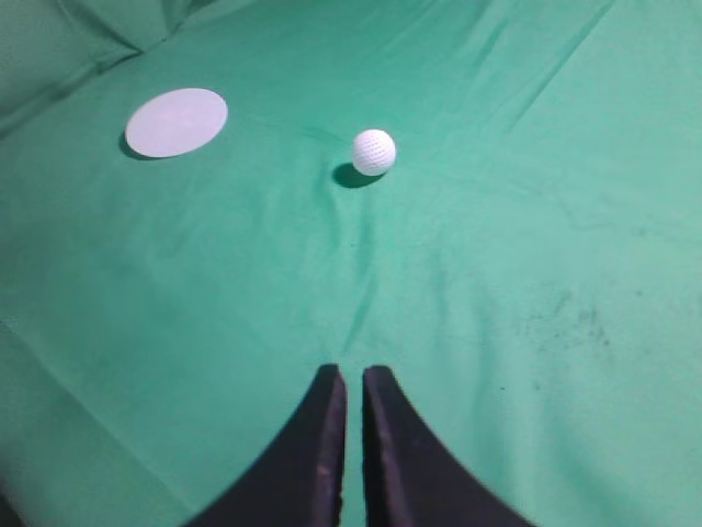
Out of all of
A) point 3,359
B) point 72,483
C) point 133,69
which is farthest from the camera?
point 133,69

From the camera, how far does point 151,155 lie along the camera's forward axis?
616 mm

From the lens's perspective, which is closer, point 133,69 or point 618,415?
point 618,415

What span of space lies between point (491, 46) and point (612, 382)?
42.9 cm

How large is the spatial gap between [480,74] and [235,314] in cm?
37.1

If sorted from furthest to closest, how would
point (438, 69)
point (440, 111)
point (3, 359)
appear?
1. point (438, 69)
2. point (440, 111)
3. point (3, 359)

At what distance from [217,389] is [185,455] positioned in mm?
47

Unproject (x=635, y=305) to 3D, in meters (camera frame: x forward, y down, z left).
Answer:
(0.351, 0.040, -0.182)

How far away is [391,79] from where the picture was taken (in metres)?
0.624

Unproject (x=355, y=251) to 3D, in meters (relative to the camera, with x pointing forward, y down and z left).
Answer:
(0.441, 0.006, -0.002)

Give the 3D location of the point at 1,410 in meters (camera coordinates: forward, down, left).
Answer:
(0.409, 0.125, 0.266)

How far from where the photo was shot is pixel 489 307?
0.377 metres

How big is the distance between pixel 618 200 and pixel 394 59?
0.341 metres

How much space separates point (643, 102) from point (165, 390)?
18.45 inches

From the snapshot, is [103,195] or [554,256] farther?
[103,195]

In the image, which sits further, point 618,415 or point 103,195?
point 103,195

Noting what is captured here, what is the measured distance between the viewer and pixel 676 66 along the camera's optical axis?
0.510 meters

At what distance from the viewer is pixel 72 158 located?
0.664m

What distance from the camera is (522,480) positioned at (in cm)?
29.5

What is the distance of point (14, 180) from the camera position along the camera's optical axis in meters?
0.661

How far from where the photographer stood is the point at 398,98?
1.941ft

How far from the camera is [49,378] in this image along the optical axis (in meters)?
0.421

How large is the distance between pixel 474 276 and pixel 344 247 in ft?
0.362
